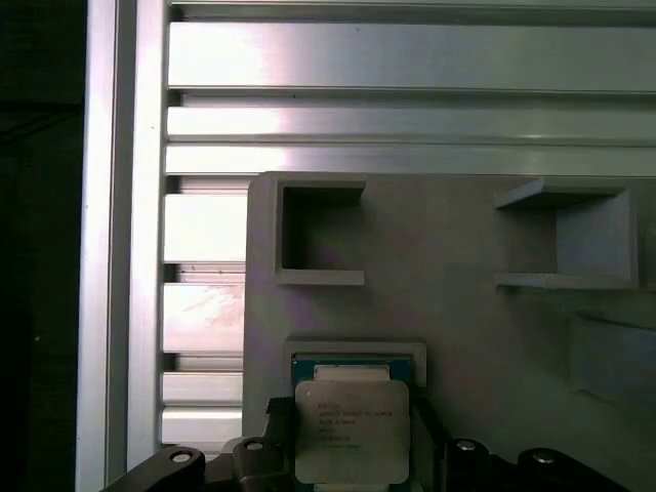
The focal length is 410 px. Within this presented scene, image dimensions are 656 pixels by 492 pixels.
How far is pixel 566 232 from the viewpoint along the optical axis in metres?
0.169

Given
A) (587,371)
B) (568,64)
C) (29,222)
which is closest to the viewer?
(587,371)

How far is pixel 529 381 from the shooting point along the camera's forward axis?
175 millimetres

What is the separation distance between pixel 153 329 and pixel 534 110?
20.1 centimetres

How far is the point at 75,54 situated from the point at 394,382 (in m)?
1.231

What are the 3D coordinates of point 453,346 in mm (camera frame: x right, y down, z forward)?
(55, 42, 175)

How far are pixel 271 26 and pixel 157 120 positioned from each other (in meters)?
0.068

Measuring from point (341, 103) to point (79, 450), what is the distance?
0.195 metres

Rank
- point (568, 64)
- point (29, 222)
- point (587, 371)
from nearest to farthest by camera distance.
1. point (587, 371)
2. point (568, 64)
3. point (29, 222)

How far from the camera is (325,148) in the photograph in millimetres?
185

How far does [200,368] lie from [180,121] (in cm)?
11.3

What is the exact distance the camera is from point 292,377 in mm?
155

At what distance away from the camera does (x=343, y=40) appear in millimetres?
186

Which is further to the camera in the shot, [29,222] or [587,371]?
[29,222]

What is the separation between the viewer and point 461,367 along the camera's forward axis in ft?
0.573

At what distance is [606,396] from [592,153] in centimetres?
10.7

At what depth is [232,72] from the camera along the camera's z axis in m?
0.185

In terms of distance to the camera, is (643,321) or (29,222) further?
(29,222)

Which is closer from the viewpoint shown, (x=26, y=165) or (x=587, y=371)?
(x=587, y=371)

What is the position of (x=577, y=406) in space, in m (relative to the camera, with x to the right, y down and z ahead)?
(0.109, 0.068, 0.175)

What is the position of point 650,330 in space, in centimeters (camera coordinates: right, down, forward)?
(11.3, 2.8, 14.1)

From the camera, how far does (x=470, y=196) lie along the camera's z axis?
0.178 m

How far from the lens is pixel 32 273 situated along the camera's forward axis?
1006 millimetres
